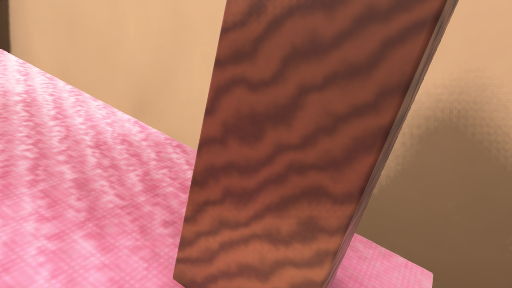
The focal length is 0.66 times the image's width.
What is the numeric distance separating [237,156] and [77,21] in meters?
0.990

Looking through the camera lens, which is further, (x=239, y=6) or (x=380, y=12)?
(x=239, y=6)

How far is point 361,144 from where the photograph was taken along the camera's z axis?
0.368ft

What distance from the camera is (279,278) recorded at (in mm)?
143

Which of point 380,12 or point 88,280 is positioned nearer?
point 380,12

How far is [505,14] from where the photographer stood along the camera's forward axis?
0.488 metres

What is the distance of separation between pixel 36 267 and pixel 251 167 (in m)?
0.118

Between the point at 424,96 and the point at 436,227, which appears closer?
the point at 424,96

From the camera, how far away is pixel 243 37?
12.4 centimetres

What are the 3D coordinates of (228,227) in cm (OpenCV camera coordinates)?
(-1.2, 3.6, 15.0)

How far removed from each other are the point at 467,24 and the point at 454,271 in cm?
41.5

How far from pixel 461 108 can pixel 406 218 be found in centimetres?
21.5

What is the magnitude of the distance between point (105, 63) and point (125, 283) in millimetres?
874

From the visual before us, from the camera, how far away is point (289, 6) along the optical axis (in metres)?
0.113

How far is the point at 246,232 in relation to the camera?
14.6 cm

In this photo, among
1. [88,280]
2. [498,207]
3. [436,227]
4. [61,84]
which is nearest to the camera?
[88,280]

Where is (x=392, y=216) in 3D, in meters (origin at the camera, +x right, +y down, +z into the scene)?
(0.253, 0.134, 0.638)

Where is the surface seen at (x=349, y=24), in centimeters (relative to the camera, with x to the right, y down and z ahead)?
(2.9, -3.6, 10.5)

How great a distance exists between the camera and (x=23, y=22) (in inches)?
41.72

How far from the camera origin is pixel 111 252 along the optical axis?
0.183 metres

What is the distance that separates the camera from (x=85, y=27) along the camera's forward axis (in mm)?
927

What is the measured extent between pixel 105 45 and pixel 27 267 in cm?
85.7

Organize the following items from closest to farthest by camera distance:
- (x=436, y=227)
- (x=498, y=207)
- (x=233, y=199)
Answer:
(x=233, y=199) < (x=498, y=207) < (x=436, y=227)
